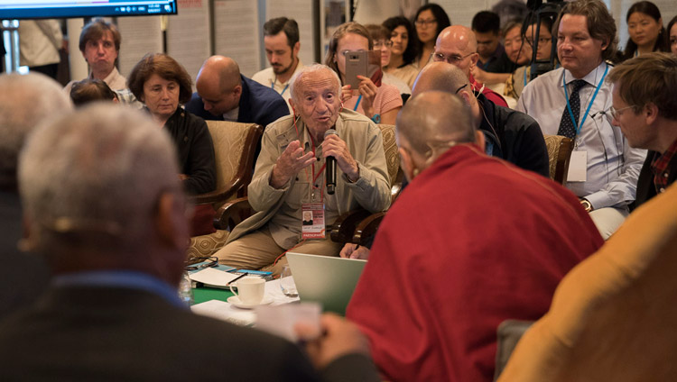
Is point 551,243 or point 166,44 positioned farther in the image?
point 166,44

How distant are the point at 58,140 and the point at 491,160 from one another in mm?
1268

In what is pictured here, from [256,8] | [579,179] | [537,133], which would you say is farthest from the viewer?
[256,8]

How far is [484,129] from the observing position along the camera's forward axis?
132 inches

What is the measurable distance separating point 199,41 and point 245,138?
9.50 ft

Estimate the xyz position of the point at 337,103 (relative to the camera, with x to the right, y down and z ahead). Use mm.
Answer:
(-6, -412, 3539)

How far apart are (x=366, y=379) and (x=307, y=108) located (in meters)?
2.50

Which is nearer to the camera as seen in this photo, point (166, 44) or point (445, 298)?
point (445, 298)

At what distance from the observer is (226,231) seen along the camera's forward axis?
4191 mm

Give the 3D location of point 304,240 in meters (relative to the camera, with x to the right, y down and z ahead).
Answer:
(-0.16, 0.23, 3.54)

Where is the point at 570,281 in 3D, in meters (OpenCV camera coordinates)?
(0.41, 0.16, 1.33)

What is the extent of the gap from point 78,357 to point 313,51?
5986 mm

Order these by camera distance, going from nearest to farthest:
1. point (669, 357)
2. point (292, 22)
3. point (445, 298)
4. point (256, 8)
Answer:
point (669, 357), point (445, 298), point (292, 22), point (256, 8)

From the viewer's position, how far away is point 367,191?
337cm

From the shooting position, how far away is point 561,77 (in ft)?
14.2

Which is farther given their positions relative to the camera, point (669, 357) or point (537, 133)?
point (537, 133)

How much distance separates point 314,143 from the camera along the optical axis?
3623 mm

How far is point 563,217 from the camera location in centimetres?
185

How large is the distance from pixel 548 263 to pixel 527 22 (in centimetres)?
421

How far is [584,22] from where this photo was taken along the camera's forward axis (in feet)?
14.0

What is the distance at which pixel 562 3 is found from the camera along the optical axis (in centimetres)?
494

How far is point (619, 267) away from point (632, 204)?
2.90 metres

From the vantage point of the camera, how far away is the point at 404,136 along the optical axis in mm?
2109
